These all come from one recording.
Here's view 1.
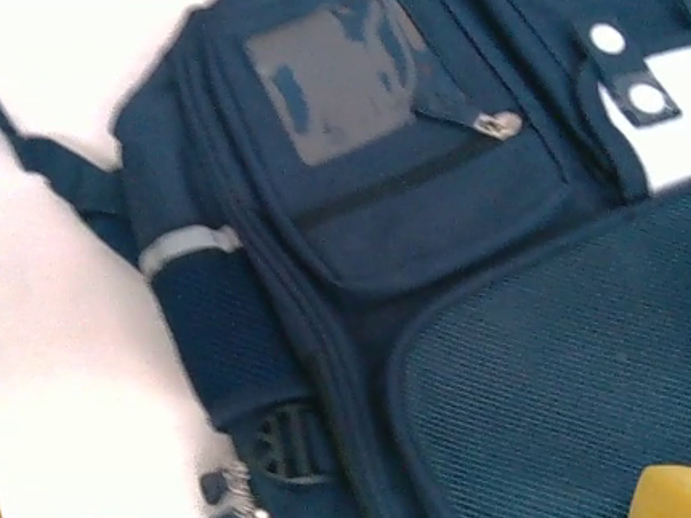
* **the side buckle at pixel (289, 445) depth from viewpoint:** 24.4 cm.
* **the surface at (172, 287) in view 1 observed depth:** 27.1 cm.
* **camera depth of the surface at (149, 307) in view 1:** 31.0 cm.
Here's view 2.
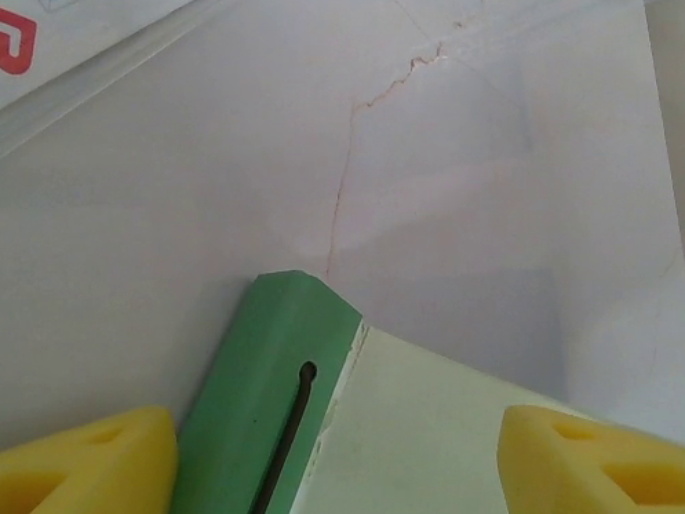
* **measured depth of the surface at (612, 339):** 26.0 cm.
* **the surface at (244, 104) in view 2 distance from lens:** 11.6 cm.
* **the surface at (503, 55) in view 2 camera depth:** 20.7 cm.
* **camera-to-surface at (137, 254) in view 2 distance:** 9.7 cm.
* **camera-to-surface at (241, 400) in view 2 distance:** 9.5 cm.
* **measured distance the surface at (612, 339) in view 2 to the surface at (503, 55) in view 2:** 14.4 cm.
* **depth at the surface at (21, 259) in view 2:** 8.3 cm.
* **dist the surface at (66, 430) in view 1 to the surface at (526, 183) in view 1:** 23.2 cm.
